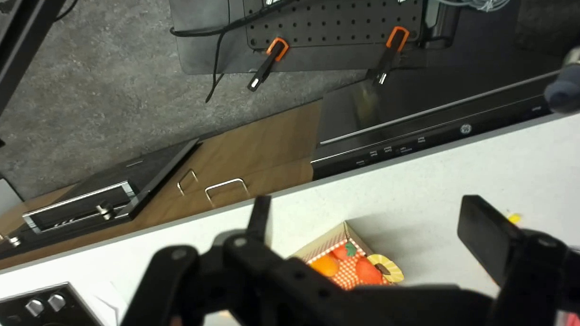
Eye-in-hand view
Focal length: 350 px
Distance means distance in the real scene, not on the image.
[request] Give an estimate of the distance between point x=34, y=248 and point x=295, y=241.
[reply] ~80.6 centimetres
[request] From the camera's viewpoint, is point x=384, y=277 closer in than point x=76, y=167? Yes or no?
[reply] Yes
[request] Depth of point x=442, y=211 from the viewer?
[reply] ~69.4 centimetres
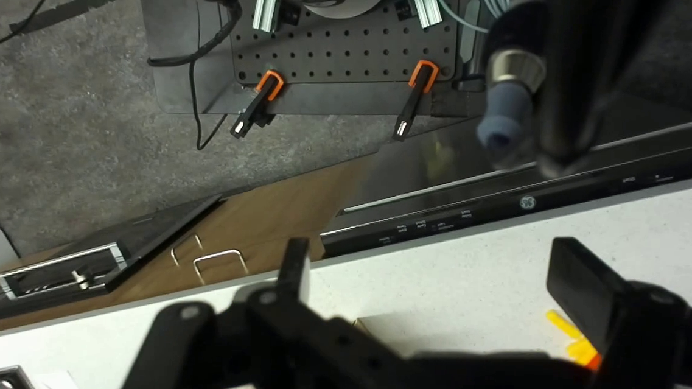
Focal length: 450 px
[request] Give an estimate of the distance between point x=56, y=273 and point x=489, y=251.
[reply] ~111.3 centimetres
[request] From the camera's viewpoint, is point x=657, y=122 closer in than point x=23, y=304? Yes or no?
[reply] Yes
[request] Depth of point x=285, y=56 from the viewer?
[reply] ~60.9 centimetres
